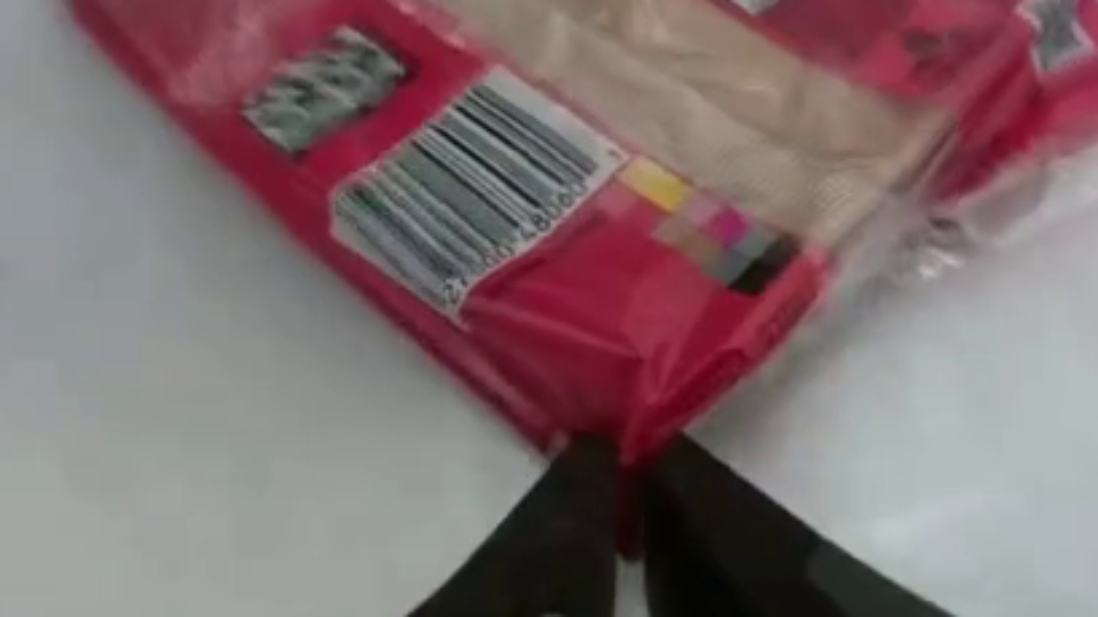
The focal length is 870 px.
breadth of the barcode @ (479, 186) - 3.4 cm.
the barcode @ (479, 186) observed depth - 11.7 cm.
